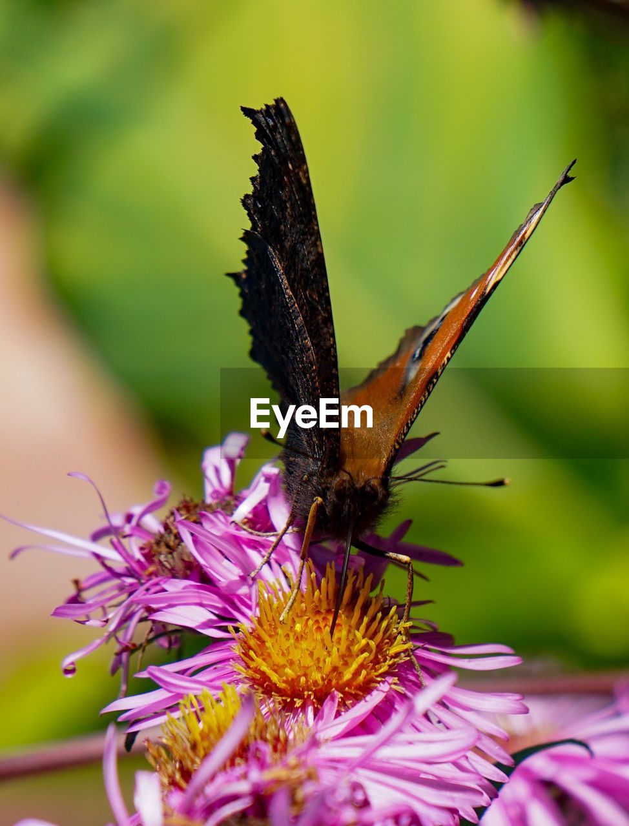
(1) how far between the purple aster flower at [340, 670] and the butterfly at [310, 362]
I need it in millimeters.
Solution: 23 mm
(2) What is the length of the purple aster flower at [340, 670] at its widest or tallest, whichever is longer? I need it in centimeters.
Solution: 2.7 cm
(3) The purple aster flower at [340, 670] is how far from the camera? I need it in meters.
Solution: 0.090 m
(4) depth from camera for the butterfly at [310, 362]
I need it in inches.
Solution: 3.8 in
